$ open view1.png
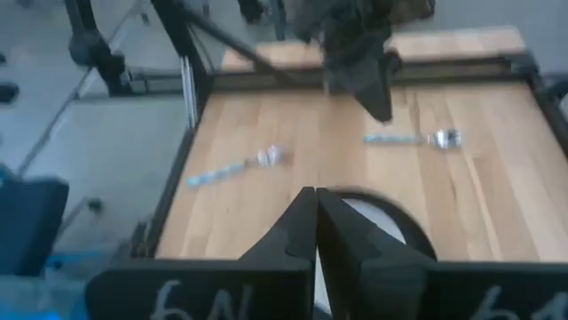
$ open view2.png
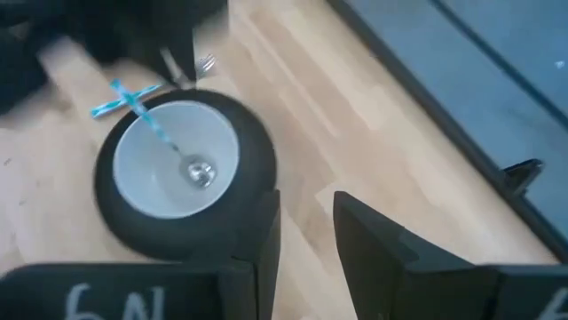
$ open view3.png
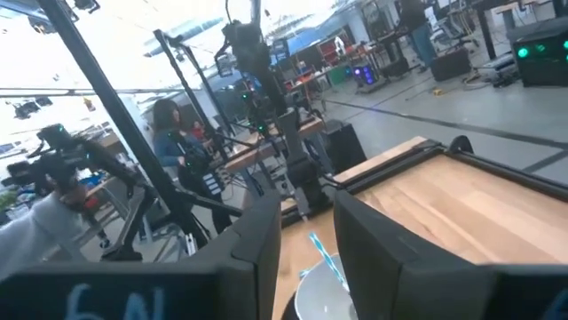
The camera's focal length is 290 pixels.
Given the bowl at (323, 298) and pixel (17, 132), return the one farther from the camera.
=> pixel (17, 132)
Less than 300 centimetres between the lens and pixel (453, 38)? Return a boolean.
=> false
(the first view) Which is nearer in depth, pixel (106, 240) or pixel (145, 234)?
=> pixel (145, 234)
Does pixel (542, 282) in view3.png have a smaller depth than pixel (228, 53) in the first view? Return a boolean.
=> true
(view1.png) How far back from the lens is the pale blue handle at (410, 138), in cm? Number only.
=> 57.4
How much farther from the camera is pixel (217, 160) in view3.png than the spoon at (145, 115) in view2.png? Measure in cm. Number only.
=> 202.4
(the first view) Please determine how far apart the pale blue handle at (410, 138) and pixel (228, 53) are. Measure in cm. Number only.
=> 54.4
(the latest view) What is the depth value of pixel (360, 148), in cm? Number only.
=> 289.8
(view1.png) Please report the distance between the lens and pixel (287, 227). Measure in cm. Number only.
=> 7.4
